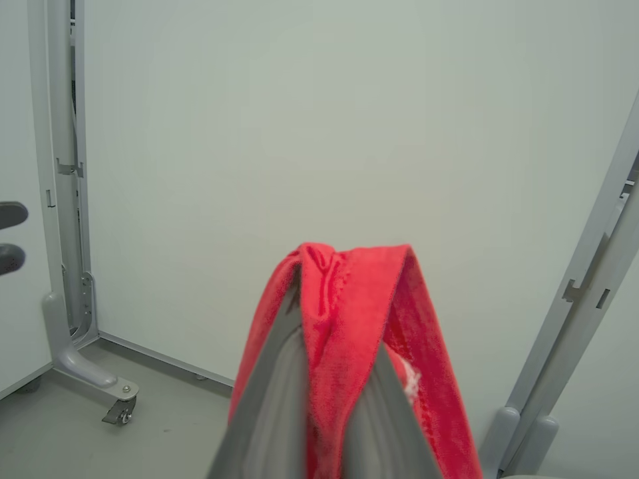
point 134,40 depth estimate (inches):
25
Euclidean distance point 134,40 to point 460,279 (inches):
30
depth at point 488,344 (inches):
23
